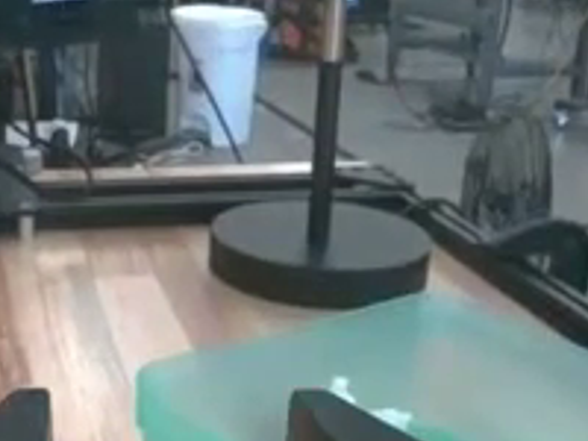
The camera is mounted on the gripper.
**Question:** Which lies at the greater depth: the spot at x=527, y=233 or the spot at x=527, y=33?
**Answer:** spot at x=527, y=33

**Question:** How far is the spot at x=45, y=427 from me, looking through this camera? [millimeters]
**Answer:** 95

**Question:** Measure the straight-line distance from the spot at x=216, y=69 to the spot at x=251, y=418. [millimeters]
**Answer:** 3950

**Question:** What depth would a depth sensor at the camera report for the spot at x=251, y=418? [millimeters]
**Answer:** 436

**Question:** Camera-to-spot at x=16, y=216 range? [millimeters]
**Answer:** 711

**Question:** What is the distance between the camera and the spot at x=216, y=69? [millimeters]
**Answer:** 4298

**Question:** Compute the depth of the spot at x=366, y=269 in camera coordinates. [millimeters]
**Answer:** 633

